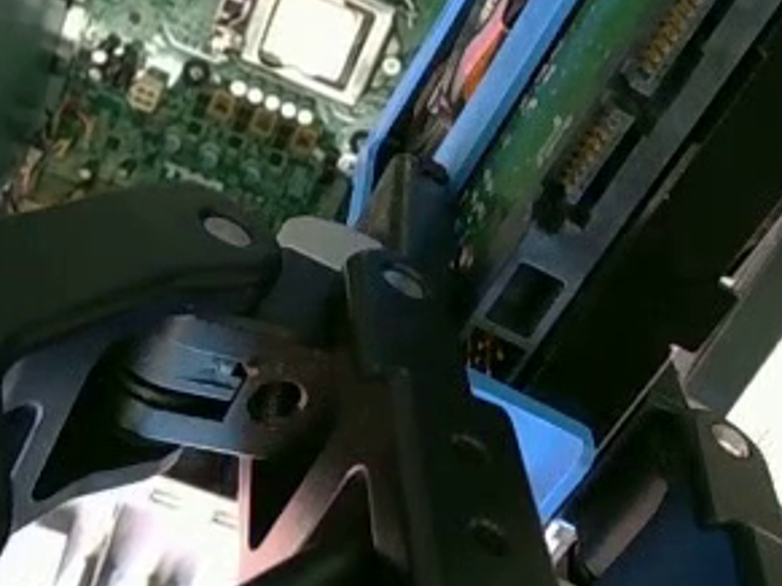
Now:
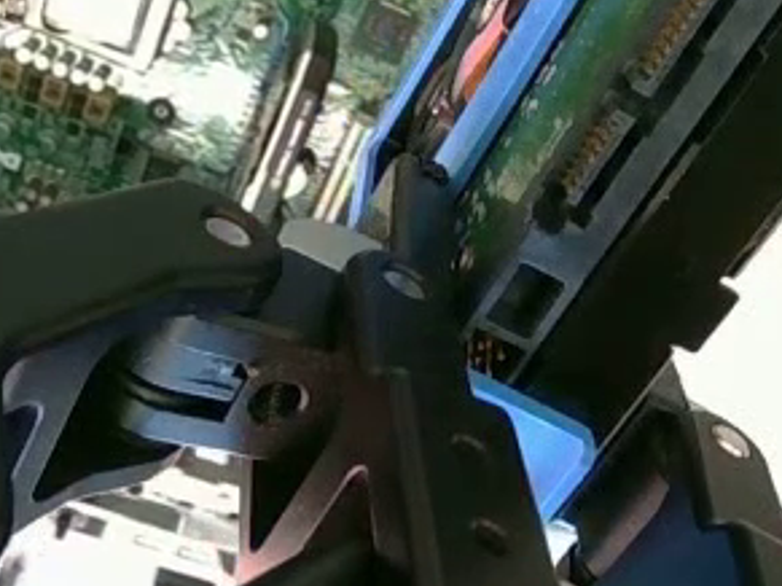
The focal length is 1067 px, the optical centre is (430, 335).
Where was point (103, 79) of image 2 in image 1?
[311, 112]
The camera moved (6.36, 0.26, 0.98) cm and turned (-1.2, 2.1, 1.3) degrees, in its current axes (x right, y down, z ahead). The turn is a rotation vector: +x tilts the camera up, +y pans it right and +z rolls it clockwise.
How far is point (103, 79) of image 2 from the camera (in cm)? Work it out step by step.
In image 1: (311, 112)
Lens distortion: small
With the camera's turn undone = (311, 112) rotated by (1.2, -2.1, -1.3) degrees = (265, 91)
Parallax in x = 265 - 103 = 162 px
Pixels from centre = 265 - 430 = -165 px
Depth = (focal length * move right - pixels from centre * move ahead) / parallax = (1067 * 6.36 - (-165) * 0.98) / 162 = (6786.12 - (-161.7)) / 162 = 6947.82 / 162 = 42.9 cm
